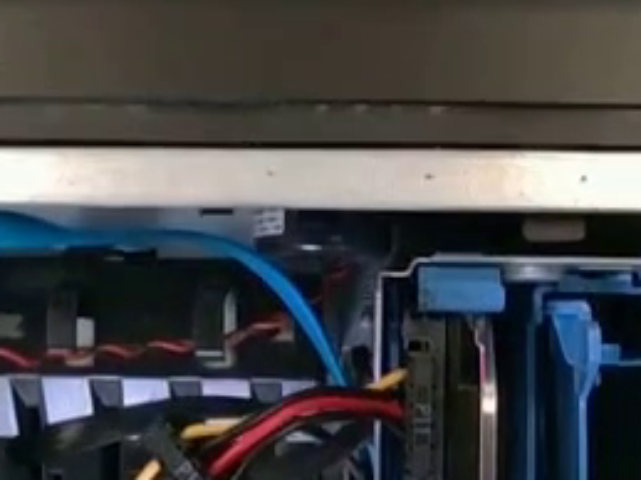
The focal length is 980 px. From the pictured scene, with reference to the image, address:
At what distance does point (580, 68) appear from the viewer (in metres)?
0.178

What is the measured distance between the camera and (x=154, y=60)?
18.3cm

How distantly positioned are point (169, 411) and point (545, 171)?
0.389 feet

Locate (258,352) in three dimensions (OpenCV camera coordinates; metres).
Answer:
(-0.015, 0.029, 0.245)

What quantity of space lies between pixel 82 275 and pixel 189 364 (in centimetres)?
3.5

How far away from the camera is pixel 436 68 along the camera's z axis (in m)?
0.179

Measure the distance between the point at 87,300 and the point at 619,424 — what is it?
0.135 metres

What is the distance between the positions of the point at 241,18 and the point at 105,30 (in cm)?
2.5

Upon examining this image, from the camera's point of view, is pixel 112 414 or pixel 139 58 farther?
pixel 112 414

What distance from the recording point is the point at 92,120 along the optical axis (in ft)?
0.602

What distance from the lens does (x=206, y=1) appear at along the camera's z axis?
18.4 centimetres

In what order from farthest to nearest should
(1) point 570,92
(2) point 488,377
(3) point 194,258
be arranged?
1. (3) point 194,258
2. (2) point 488,377
3. (1) point 570,92

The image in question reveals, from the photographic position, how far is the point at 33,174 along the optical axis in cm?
18.3

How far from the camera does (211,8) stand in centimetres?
18.3

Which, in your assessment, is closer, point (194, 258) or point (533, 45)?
point (533, 45)

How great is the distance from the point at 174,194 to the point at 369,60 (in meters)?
0.043

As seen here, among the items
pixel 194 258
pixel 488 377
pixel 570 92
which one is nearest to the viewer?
pixel 570 92

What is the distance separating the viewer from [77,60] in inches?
7.22

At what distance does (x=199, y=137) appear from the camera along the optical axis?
18.2cm

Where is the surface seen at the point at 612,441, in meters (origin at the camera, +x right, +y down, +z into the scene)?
(0.070, 0.048, 0.228)

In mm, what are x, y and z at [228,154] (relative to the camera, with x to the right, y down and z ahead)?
(-16, -15, 181)

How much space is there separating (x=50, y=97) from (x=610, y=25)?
102 mm

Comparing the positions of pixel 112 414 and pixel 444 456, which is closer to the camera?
pixel 444 456
